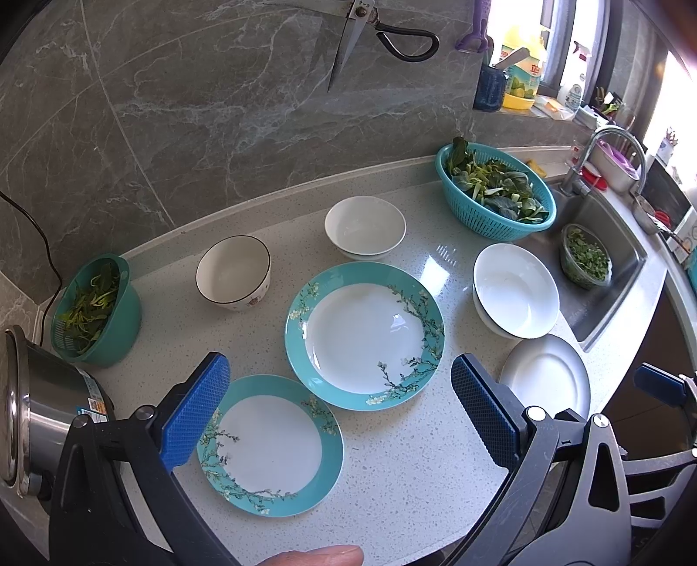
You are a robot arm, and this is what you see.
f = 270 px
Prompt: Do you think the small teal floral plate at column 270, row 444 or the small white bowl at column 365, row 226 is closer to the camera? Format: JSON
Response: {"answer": "small teal floral plate"}

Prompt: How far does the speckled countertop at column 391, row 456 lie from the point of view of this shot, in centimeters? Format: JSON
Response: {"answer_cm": 28.3}

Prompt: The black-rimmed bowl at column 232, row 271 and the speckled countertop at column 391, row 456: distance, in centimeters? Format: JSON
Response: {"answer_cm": 37.3}

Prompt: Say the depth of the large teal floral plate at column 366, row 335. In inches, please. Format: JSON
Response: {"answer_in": 14.8}

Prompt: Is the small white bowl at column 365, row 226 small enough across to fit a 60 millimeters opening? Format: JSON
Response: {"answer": false}

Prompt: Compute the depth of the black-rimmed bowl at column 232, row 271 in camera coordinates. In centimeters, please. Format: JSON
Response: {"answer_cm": 43.4}

